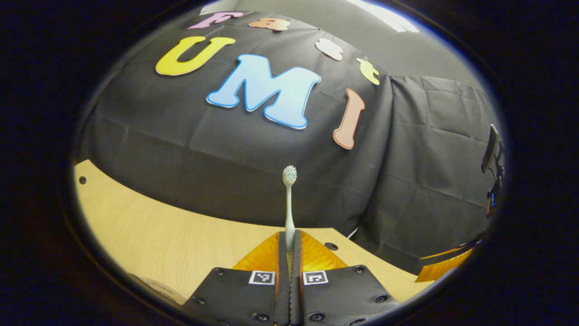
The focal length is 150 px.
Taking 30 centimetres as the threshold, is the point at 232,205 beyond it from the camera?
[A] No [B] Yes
[B]
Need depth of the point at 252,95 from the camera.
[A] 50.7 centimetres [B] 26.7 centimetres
[A]
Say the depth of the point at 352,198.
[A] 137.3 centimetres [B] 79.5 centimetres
[B]
